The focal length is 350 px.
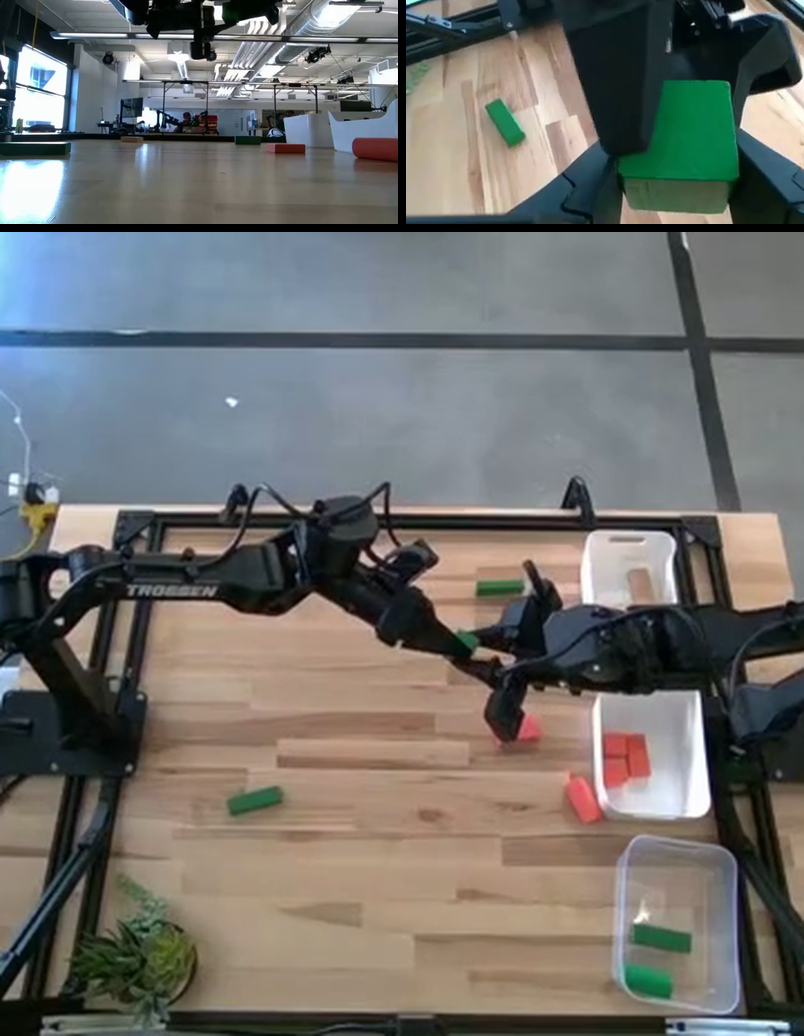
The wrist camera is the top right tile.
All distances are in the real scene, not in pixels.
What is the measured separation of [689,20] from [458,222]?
144mm

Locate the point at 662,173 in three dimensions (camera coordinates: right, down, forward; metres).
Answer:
(0.014, 0.015, 0.086)

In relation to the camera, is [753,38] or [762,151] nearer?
[762,151]

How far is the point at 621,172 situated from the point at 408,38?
0.621 meters

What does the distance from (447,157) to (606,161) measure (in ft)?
1.404

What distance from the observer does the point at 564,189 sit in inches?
2.77

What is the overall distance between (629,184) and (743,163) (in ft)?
0.095

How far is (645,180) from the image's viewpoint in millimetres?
88

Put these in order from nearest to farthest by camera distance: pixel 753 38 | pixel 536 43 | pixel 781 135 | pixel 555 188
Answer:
pixel 555 188, pixel 753 38, pixel 781 135, pixel 536 43

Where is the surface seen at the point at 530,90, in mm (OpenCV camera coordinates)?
(-105, -31, 507)

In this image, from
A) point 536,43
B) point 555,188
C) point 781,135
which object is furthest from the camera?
point 536,43

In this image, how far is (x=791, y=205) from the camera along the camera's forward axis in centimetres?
6.0

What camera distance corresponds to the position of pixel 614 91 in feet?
0.267

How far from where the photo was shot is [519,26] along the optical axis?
57.6 cm

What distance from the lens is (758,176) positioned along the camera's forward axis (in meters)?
0.073

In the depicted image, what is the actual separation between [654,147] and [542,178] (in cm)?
34.7

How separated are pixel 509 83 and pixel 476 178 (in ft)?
0.491

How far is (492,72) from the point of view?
543mm

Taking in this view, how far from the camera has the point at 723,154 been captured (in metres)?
0.087

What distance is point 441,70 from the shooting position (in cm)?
56.4

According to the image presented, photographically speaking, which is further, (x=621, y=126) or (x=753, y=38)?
(x=753, y=38)

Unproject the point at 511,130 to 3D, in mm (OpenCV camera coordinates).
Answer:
(-117, 23, 455)

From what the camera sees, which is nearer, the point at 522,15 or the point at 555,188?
the point at 555,188
